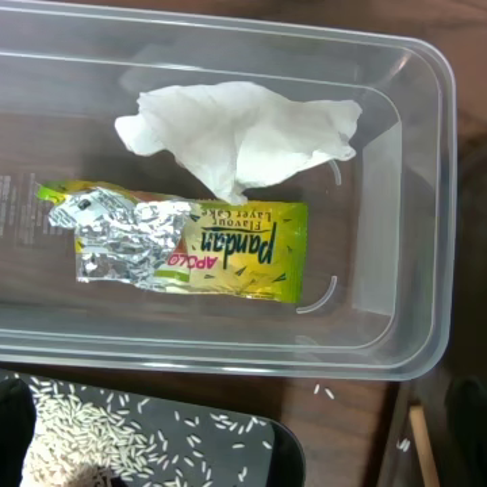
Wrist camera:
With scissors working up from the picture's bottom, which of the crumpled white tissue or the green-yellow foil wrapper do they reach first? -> the green-yellow foil wrapper
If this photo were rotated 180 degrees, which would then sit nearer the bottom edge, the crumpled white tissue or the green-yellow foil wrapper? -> the crumpled white tissue
